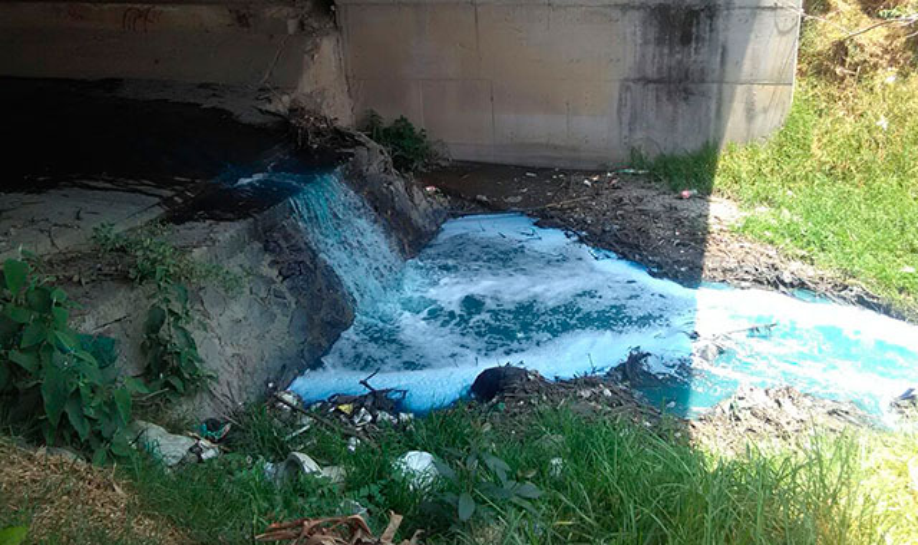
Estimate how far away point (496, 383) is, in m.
5.559
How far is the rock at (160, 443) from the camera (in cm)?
425.4
